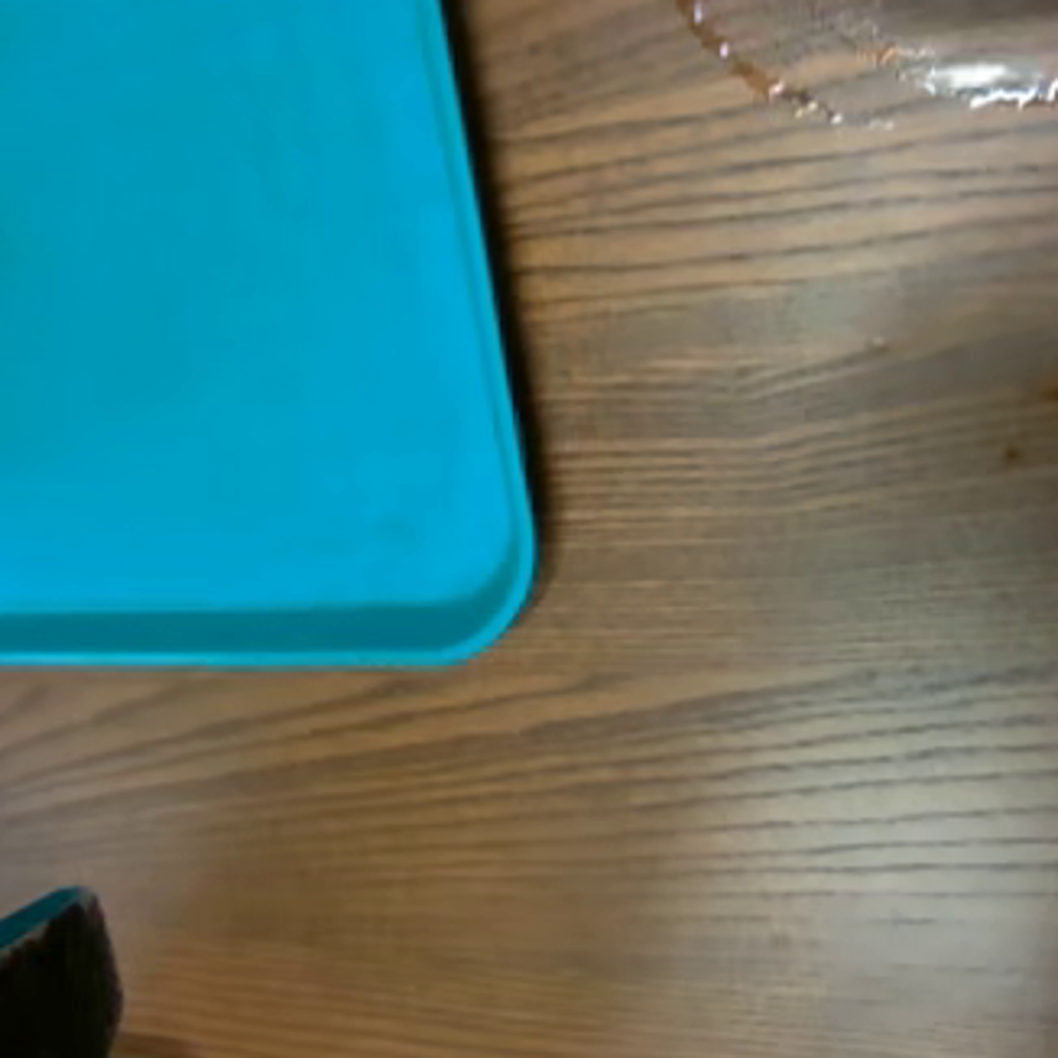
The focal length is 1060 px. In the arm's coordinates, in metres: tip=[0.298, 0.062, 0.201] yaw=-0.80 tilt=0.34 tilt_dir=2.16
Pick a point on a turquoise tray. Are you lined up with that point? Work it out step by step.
Turquoise tray: at (43, 290)
Where the gripper would land: (877, 428)
Offset right in the picture ≈ -0.279 m
Offset up in the picture ≈ 0.024 m
Picture right, in the arm's axes = (cos(yaw), sin(yaw)) = (cos(-0.80), sin(-0.80)) = (0.697, -0.717)
Picture up, in the arm's axes = (-sin(yaw), cos(yaw)) = (0.717, 0.697)
Move = offset right * picture right + offset up * picture up = -0.279 * (0.697, -0.717) + 0.024 * (0.717, 0.697) = (-0.177, 0.217) m
New position = tip + move = (0.298, 0.062) + (-0.177, 0.217) = (0.121, 0.279) m
Distance to move = sqrt((-0.177)^2 + 0.217^2) = 0.280 m
Lined up (within 0.02 m)? 0.280 >= 0.02, so no
